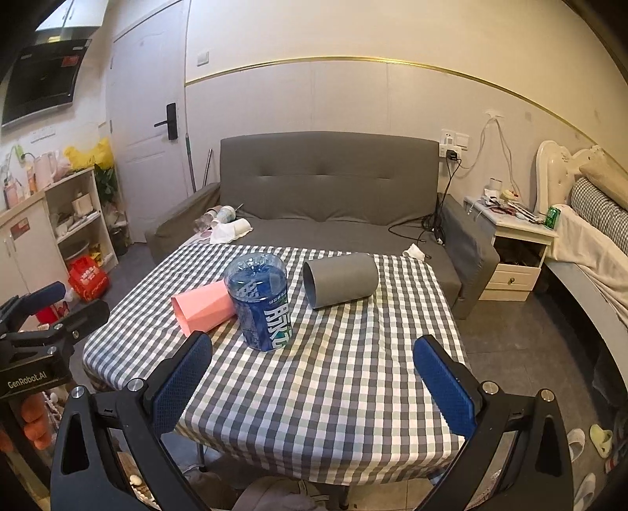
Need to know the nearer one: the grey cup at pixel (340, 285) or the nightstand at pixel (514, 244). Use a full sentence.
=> Looking at the grey cup at pixel (340, 285) and the nightstand at pixel (514, 244), the camera sits closer to the grey cup.
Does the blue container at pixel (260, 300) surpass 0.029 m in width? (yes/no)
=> Yes.
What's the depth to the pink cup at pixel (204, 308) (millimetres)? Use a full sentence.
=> The camera sees the pink cup at pixel (204, 308) at a depth of 285 mm.
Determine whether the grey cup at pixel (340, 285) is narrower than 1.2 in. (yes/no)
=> No.
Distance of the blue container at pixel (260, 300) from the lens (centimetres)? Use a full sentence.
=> In camera coordinates, the blue container at pixel (260, 300) has a depth of 24.5 cm.
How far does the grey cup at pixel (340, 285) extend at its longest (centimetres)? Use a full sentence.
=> The real-world length of the grey cup at pixel (340, 285) comes to approximately 11.8 cm.
